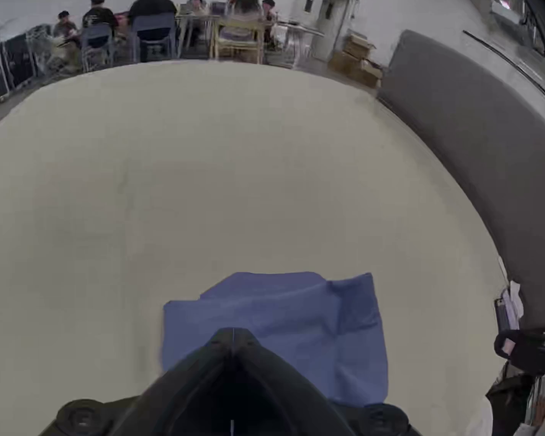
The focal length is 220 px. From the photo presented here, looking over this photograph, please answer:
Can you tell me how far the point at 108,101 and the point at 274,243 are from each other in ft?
2.154

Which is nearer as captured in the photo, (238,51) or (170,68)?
(170,68)

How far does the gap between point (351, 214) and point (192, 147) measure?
318mm

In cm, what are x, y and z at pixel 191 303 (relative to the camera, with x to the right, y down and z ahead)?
(-8.7, 9.3, 21.4)

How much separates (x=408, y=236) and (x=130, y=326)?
476 millimetres

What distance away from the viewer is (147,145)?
368 mm

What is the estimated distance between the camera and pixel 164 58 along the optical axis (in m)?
2.343

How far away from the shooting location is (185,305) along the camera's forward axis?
0.210 m

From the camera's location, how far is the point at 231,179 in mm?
354

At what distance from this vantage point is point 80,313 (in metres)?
0.164

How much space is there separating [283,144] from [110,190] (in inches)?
13.90

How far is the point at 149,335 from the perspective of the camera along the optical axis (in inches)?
7.03

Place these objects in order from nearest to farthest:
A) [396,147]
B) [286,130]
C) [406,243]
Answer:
[406,243] < [286,130] < [396,147]

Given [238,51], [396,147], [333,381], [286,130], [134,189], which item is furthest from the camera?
[238,51]

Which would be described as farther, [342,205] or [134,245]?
[342,205]

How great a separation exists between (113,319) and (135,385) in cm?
7.7

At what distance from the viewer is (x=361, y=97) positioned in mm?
977

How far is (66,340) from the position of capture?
13.7 cm

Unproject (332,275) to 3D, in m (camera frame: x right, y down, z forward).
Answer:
(0.084, 0.076, 0.285)

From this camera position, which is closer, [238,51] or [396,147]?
[396,147]

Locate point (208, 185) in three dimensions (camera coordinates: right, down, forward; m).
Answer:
(-0.100, -0.053, 0.333)

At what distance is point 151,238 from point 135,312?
0.099m

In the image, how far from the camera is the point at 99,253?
0.216 m
